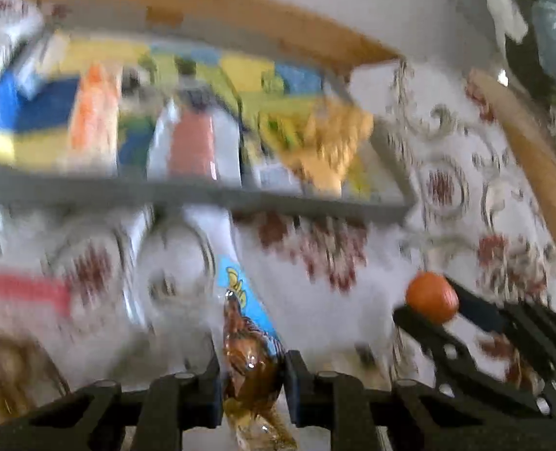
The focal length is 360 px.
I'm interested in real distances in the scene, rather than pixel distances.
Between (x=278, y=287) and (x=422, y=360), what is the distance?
0.462ft

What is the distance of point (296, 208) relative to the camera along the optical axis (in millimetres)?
270

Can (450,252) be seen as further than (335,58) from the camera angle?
No

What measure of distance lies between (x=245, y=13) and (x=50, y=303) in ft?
1.354

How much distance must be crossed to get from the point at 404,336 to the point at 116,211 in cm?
24.2

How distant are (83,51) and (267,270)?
0.303 m

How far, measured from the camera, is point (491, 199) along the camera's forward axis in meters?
0.334

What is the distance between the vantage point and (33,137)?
21.7 cm

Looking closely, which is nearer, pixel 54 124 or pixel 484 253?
pixel 54 124

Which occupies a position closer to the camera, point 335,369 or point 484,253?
point 335,369

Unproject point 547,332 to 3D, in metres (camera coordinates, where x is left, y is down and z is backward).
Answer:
(-0.171, 0.059, -0.172)

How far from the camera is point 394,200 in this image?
292 millimetres

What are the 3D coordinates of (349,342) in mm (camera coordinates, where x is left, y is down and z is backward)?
(-52, 83, -248)

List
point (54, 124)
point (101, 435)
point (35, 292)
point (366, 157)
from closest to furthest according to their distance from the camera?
point (101, 435), point (35, 292), point (54, 124), point (366, 157)

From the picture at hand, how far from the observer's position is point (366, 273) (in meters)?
0.277

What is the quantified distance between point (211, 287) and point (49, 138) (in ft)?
0.548

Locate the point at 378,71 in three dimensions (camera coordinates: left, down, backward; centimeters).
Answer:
(-13.7, -21.3, -44.8)

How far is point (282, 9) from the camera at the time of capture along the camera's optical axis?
423mm

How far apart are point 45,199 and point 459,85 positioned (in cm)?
48.1

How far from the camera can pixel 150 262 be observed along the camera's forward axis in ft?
0.686

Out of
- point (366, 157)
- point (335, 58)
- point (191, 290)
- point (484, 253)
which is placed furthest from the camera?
point (335, 58)

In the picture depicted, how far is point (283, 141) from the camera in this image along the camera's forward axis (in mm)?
328

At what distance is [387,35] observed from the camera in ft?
1.868
